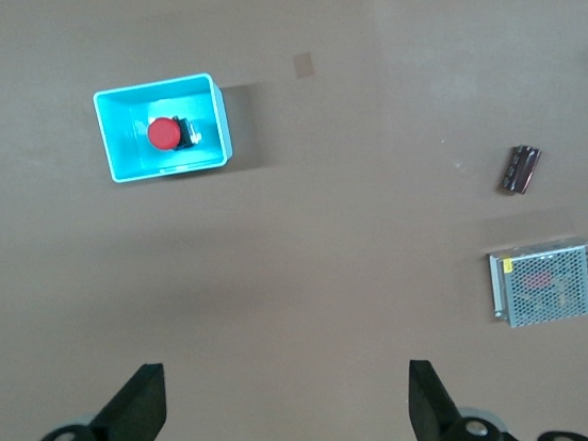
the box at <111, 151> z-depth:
513 millimeters.
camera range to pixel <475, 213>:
562 millimeters.
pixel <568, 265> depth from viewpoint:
532 millimeters.
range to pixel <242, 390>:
631 millimeters.
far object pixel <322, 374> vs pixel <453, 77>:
Pixel <322, 374>.
